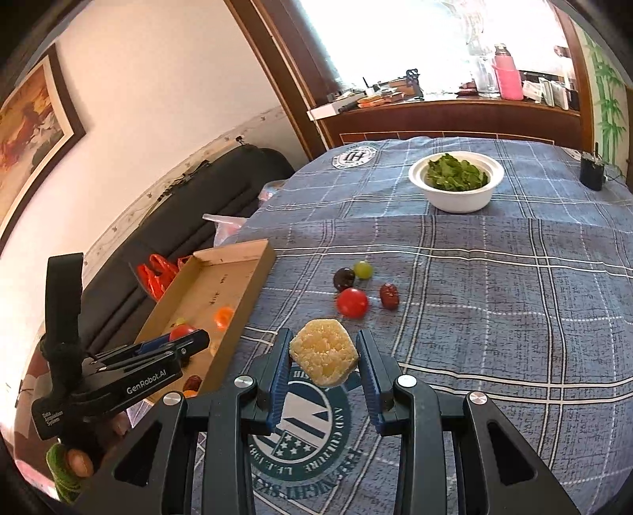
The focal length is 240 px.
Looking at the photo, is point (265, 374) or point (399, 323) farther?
point (399, 323)

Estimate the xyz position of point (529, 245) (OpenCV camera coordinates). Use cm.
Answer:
(25.8, -3.4, 22.2)

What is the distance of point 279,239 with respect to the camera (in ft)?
1.43

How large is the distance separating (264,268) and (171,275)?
892 millimetres

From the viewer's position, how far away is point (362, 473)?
144 millimetres

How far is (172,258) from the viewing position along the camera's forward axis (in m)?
1.07

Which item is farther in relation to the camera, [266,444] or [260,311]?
[260,311]

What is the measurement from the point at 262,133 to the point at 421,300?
160.5 cm

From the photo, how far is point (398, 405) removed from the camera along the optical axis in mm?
70

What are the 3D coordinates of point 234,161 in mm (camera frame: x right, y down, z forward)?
(-498, -617, 1200)

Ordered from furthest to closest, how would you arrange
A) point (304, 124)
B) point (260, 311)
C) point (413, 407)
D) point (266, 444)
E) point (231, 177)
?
point (304, 124)
point (231, 177)
point (260, 311)
point (266, 444)
point (413, 407)

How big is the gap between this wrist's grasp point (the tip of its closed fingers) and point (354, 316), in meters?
0.13

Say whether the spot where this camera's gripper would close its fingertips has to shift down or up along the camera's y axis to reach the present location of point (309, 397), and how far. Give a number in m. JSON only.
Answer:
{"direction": "down", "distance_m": 0.085}

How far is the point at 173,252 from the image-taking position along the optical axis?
107.1cm

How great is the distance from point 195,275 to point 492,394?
1.720ft

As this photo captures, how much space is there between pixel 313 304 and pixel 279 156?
1300 millimetres

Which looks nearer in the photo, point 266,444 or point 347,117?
point 266,444

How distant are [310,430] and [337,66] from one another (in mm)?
1529

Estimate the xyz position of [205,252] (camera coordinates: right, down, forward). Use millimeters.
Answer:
(-237, -41, 453)

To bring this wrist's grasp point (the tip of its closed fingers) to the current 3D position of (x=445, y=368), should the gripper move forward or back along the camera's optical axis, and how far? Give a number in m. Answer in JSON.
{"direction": "forward", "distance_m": 0.053}

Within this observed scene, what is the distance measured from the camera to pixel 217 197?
117.9cm

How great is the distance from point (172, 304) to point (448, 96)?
1012mm

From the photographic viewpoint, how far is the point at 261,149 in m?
1.27

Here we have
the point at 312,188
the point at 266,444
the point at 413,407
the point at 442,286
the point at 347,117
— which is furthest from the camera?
the point at 347,117

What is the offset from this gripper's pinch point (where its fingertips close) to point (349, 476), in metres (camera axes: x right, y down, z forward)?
(0.020, 0.128, 0.015)

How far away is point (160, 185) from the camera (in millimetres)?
1145

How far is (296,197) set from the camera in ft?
1.84
